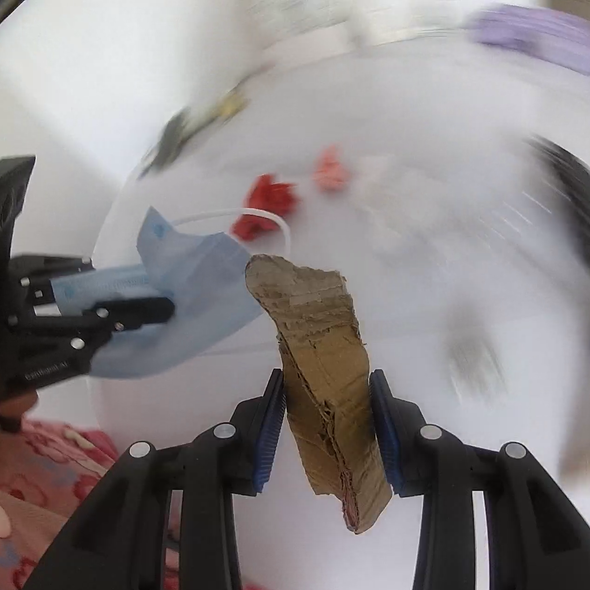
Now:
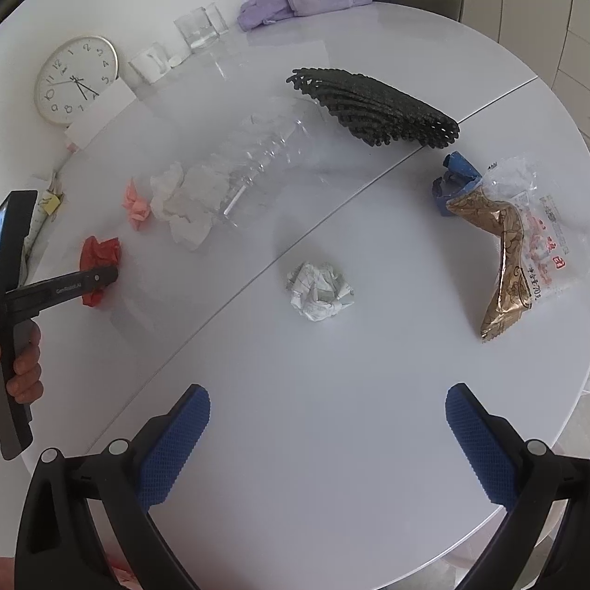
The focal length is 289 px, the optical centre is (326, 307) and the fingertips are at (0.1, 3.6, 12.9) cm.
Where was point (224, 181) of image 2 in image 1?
[438, 212]
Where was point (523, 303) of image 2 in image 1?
out of view
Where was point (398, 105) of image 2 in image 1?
out of view
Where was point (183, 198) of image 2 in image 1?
[393, 201]
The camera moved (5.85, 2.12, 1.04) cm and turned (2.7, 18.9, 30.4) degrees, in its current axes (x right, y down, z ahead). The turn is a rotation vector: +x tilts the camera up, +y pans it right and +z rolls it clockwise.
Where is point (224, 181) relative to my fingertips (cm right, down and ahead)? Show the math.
In image 1: (438, 212)
Lens distortion: too large to triangulate
Depth ≈ 18.4 cm
Right of the camera ≈ -7.3 cm
Down from the camera ≈ -9.0 cm
Offset = (right, down, depth) - fingertips = (-7.3, -9.0, 18.4) - (0.1, 3.6, 12.9) = (-7.4, -12.6, 5.5) cm
Would closing now pinch that exact spot? no
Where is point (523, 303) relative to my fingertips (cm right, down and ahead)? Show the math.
In image 1: out of view, so can't triangulate
Depth ≈ 14.3 cm
Right of the camera ≈ 11.8 cm
Down from the camera ≈ -0.2 cm
Offset = (right, down, depth) - fingertips = (11.8, -0.2, 14.3) - (0.1, 3.6, 12.9) = (11.7, -3.8, 1.4) cm
Would closing now pinch that exact spot? no
